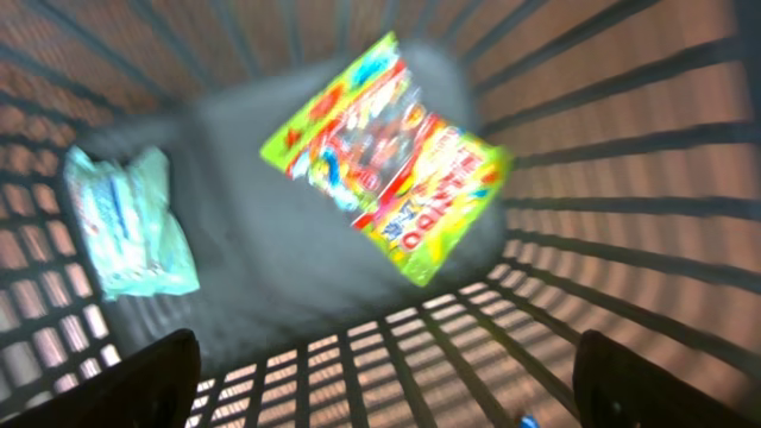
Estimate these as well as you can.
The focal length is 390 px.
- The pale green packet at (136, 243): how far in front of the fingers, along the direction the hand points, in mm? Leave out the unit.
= 181
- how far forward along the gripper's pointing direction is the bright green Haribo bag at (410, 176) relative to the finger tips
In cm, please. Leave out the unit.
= 26.2
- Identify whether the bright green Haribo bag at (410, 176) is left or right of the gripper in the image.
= right
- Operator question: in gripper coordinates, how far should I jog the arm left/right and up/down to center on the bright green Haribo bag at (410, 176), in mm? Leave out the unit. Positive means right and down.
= (26, 51)
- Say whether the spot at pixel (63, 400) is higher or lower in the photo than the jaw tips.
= lower
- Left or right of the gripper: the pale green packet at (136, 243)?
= left
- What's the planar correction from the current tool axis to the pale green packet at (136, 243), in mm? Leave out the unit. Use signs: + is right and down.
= (-187, 75)
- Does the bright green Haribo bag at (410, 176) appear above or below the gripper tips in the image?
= above
